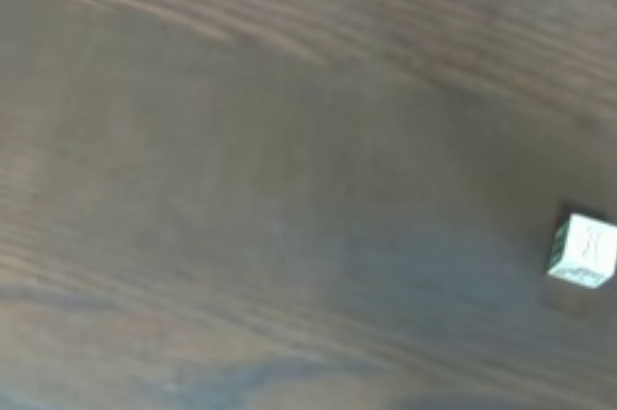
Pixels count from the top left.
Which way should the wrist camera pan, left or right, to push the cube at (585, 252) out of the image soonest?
Left.
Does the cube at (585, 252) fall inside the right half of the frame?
Yes.
